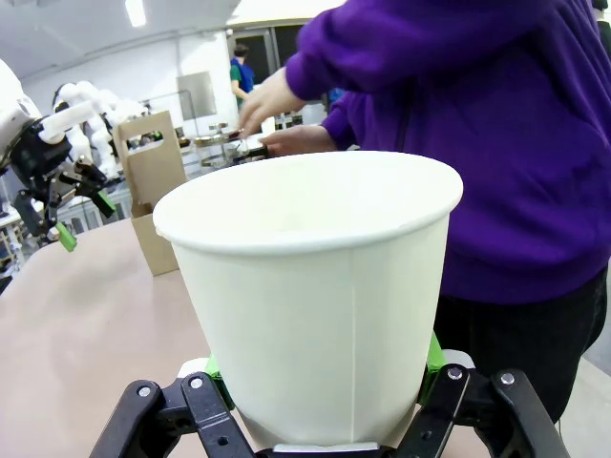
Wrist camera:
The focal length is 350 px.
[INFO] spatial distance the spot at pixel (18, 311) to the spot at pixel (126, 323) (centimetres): 26.8
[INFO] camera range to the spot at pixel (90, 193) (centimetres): 44.1
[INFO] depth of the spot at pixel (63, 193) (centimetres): 38.4
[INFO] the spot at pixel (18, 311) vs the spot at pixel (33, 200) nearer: spot at pixel (33, 200)
